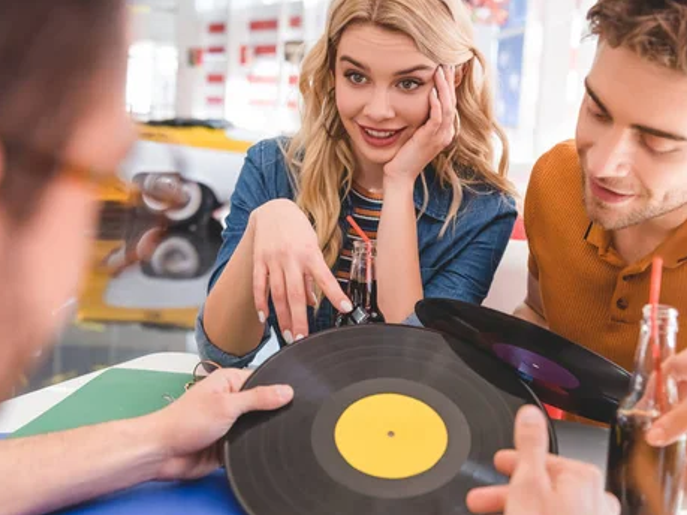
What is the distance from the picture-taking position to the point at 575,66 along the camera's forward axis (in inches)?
107

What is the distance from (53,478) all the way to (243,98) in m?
2.86

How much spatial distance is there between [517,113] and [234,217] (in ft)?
5.31

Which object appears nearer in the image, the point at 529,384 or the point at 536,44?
the point at 529,384

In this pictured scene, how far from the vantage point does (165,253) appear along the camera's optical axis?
2.64 metres

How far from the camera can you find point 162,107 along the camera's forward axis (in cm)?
47

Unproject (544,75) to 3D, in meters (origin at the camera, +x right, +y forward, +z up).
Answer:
(0.71, 2.76, 0.64)

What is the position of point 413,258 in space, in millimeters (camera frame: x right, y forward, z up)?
(126, 1408, -1)

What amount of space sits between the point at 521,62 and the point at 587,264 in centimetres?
173

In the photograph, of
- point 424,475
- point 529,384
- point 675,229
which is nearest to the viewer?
point 424,475

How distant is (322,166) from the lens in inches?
61.7

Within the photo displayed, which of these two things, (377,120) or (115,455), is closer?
(115,455)

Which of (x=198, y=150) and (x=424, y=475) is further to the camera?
(x=198, y=150)

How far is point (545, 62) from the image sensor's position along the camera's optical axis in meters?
2.75

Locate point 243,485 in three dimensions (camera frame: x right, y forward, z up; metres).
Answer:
(-0.09, 0.71, -0.20)

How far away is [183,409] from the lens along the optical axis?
31.5 inches

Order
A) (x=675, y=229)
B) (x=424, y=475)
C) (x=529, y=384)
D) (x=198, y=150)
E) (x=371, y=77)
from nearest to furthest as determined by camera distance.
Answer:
(x=424, y=475)
(x=529, y=384)
(x=675, y=229)
(x=371, y=77)
(x=198, y=150)

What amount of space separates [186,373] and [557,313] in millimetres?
617

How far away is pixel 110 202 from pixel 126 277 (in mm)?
1816

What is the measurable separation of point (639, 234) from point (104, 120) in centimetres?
106

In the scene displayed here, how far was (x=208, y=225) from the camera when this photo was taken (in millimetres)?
2649

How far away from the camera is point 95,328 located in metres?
2.85

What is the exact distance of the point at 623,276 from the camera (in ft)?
3.85
